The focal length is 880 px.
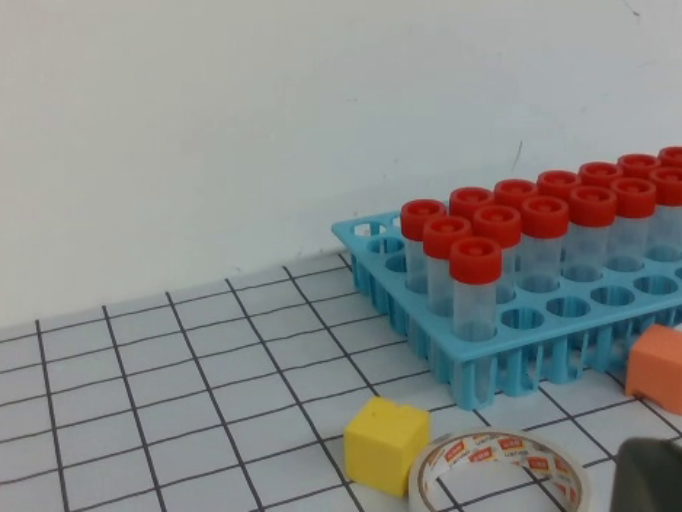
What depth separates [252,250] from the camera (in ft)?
2.320

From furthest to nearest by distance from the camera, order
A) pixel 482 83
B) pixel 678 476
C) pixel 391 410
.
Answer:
pixel 482 83 → pixel 391 410 → pixel 678 476

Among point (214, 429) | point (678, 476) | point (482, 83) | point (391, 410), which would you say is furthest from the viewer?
point (482, 83)

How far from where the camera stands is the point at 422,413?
1.567ft

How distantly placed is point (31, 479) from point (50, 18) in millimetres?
289

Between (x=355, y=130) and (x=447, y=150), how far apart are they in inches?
3.51

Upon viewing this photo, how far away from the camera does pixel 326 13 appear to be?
2.133 feet

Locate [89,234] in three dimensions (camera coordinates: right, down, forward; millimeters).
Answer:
(-183, -15, 647)

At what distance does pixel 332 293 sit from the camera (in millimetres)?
673

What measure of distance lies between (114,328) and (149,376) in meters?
0.074

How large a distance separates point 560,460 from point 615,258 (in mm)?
169

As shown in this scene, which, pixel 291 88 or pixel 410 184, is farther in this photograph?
pixel 410 184

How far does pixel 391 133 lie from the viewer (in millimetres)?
714

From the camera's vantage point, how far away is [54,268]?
64.6 centimetres

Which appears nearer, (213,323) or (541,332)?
(541,332)

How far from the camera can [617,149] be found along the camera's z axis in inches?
32.24

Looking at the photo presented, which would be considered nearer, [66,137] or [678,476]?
[678,476]

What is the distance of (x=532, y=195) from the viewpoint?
560mm

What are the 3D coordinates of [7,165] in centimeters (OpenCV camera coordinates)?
(-22.4, -6.1, 60.4)

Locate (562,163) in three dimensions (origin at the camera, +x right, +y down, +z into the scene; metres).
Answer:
(0.199, -0.083, 0.799)

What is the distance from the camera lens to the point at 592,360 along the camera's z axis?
22.31 inches

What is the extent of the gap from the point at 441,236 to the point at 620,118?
37.1 centimetres

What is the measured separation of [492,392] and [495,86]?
0.995 ft
